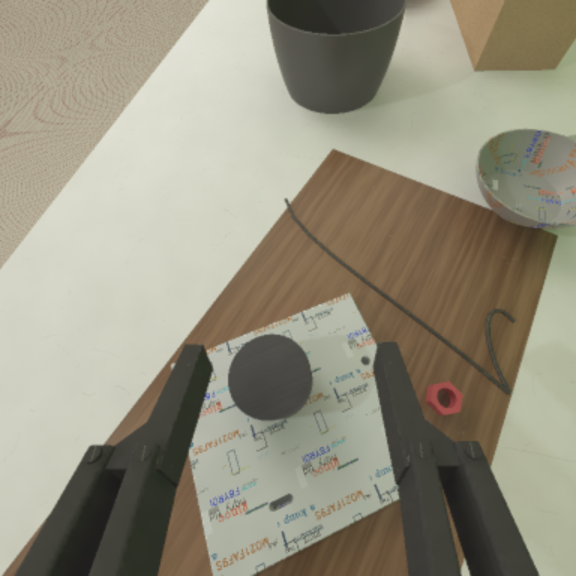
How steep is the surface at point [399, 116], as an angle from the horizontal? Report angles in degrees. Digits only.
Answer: 0
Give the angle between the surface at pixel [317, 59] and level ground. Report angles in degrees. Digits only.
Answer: 86
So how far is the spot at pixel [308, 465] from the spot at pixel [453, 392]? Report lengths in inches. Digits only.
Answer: 4.2
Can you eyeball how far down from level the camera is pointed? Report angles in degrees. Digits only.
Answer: 65
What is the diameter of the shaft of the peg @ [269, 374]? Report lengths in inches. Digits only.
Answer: 1.9
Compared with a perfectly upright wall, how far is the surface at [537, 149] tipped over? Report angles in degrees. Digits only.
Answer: 35
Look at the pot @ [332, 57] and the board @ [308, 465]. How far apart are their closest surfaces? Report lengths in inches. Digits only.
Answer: 8.7
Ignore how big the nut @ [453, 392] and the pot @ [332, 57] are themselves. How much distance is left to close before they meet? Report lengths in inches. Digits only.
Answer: 11.5
